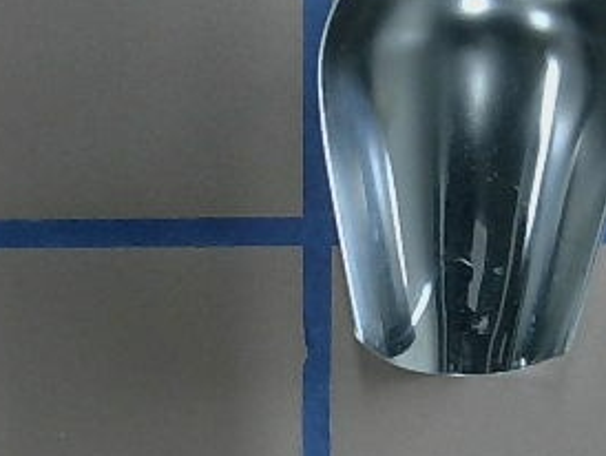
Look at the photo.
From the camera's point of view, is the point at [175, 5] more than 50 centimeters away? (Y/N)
N.
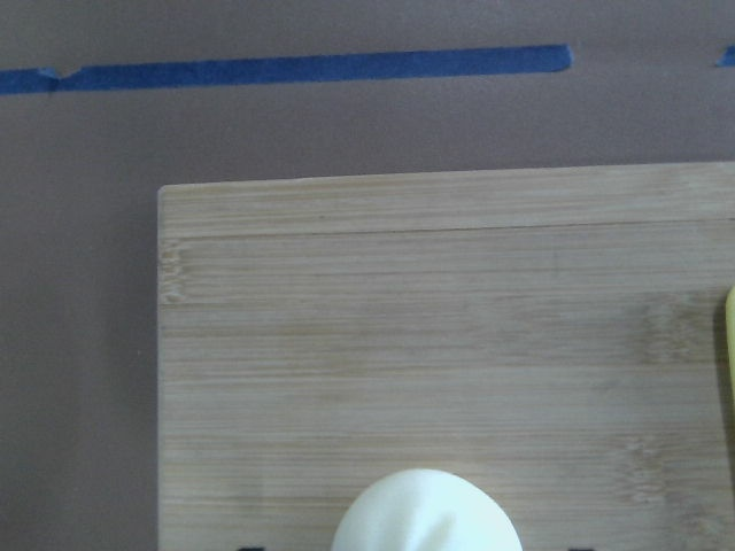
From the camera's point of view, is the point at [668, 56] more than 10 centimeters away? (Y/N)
Y.
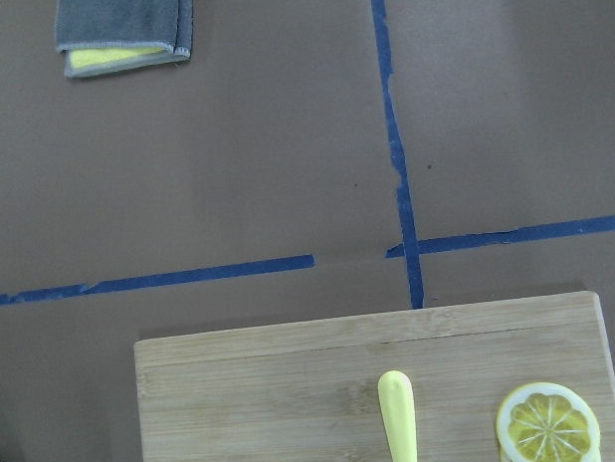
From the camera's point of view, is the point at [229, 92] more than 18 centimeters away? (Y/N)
Y.
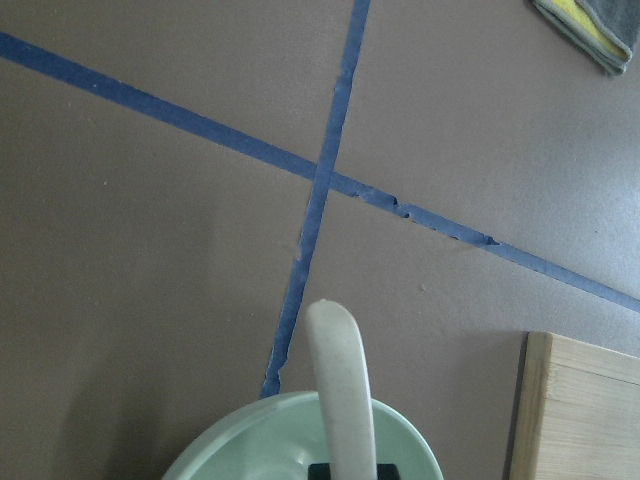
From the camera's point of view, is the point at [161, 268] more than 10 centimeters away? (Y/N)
Y.
